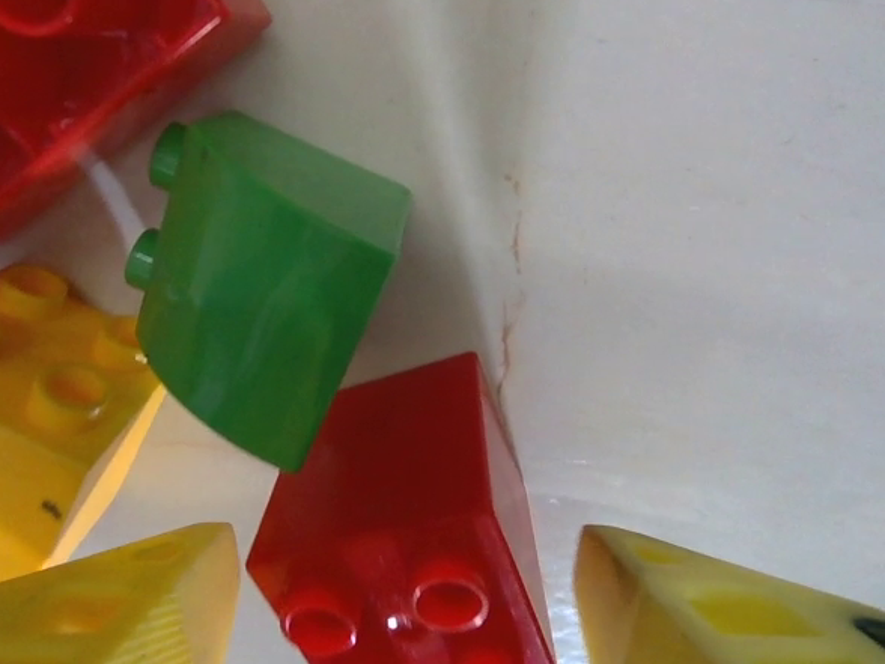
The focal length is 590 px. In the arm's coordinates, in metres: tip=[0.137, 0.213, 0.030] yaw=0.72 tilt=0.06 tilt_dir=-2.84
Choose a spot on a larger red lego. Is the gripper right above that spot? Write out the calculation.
Larger red lego: at (59, 86)
Where the gripper would land: (408, 553)
Offset right in the picture ≈ -0.039 m
Offset up in the picture ≈ 0.068 m
Picture right, in the arm's axes = (cos(yaw), sin(yaw)) = (cos(0.72), sin(0.72)) = (0.752, 0.659)
Picture up, in the arm's axes = (-sin(yaw), cos(yaw)) = (-0.659, 0.752)
Move = offset right × picture right + offset up × picture up = -0.039 × (0.752, 0.659) + 0.068 × (-0.659, 0.752) = (-0.074, 0.025) m
Target = tip + move = (0.137, 0.213) + (-0.074, 0.025) = (0.063, 0.238) m
Distance to move = √((-0.074)² + 0.025²) = 0.078 m
Lined up (within 0.02 m)? 0.078 ≥ 0.02, so no
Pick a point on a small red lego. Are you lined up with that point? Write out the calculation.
Small red lego: at (404, 508)
Where the gripper would land: (408, 553)
Offset right in the picture ≈ 0.000 m
Offset up in the picture ≈ 0.023 m
Picture right, in the arm's axes = (cos(yaw), sin(yaw)) = (cos(0.72), sin(0.72)) = (0.752, 0.659)
Picture up, in the arm's axes = (-sin(yaw), cos(yaw)) = (-0.659, 0.752)
Move = offset right × picture right + offset up × picture up = 0.000 × (0.752, 0.659) + 0.023 × (-0.659, 0.752) = (-0.015, 0.017) m
Target = tip + move = (0.137, 0.213) + (-0.015, 0.017) = (0.122, 0.230) m
Distance to move = √((-0.015)² + 0.017²) = 0.023 m
Lined up (within 0.02 m)? 0.023 ≥ 0.02, so no
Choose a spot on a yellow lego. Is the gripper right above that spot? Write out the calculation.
Yellow lego: at (12, 417)
Where the gripper would land: (408, 553)
Offset right in the picture ≈ -0.050 m
Offset up in the picture ≈ 0.029 m
Picture right, in the arm's axes = (cos(yaw), sin(yaw)) = (cos(0.72), sin(0.72)) = (0.752, 0.659)
Picture up, in the arm's axes = (-sin(yaw), cos(yaw)) = (-0.659, 0.752)
Move = offset right × picture right + offset up × picture up = -0.050 × (0.752, 0.659) + 0.029 × (-0.659, 0.752) = (-0.057, -0.011) m
Target = tip + move = (0.137, 0.213) + (-0.057, -0.011) = (0.080, 0.202) m
Distance to move = √((-0.057)² + (-0.011)²) = 0.058 m
Lined up (within 0.02 m)? 0.058 ≥ 0.02, so no
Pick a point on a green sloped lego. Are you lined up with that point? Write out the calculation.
Green sloped lego: at (270, 282)
Where the gripper would land: (408, 553)
Offset right in the picture ≈ -0.015 m
Offset up in the picture ≈ 0.049 m
Picture right, in the arm's axes = (cos(yaw), sin(yaw)) = (cos(0.72), sin(0.72)) = (0.752, 0.659)
Picture up, in the arm's axes = (-sin(yaw), cos(yaw)) = (-0.659, 0.752)
Move = offset right × picture right + offset up × picture up = -0.015 × (0.752, 0.659) + 0.049 × (-0.659, 0.752) = (-0.044, 0.027) m
Target = tip + move = (0.137, 0.213) + (-0.044, 0.027) = (0.093, 0.240) m
Distance to move = √((-0.044)² + 0.027²) = 0.052 m
Lined up (within 0.02 m)? 0.052 ≥ 0.02, so no
